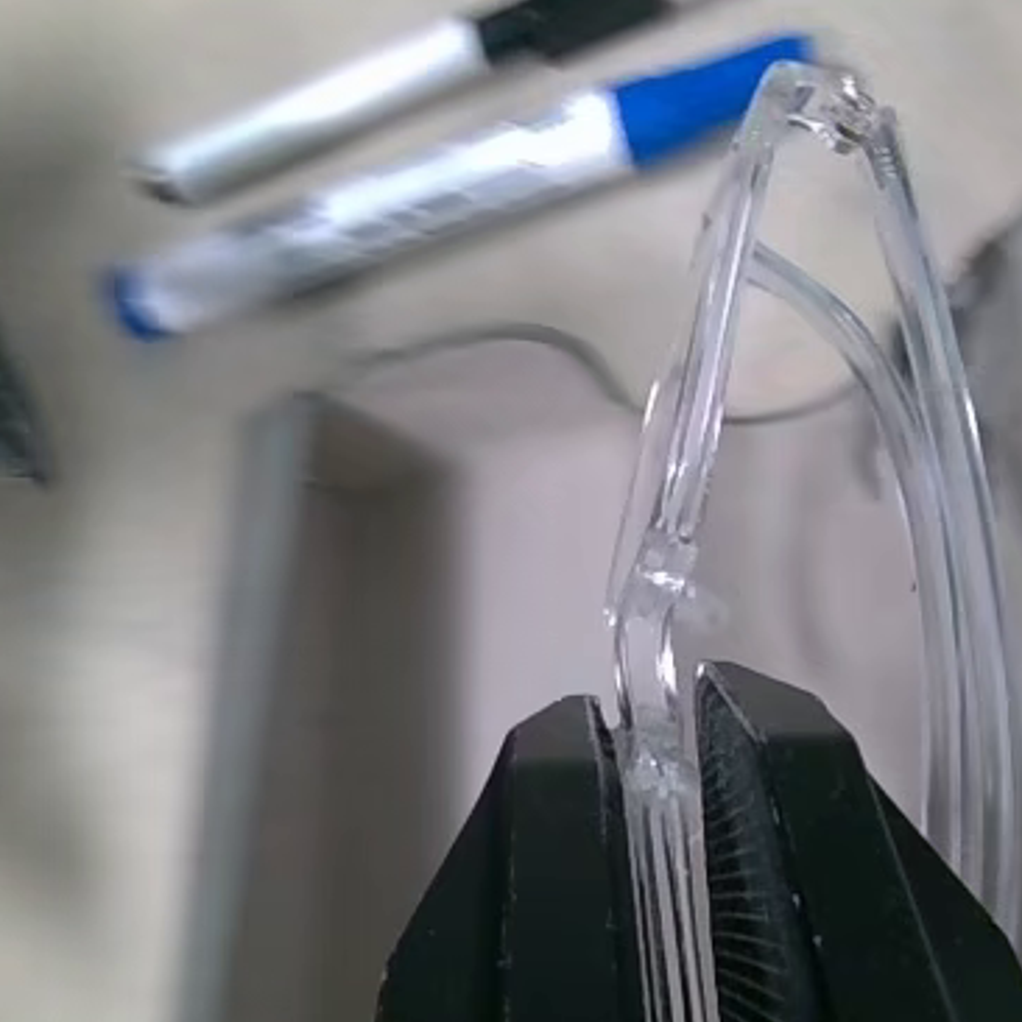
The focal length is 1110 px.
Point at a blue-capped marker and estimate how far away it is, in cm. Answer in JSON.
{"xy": [612, 132], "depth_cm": 18.3}
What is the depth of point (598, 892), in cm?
6.6
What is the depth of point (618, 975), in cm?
6.2
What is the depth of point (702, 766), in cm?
9.3
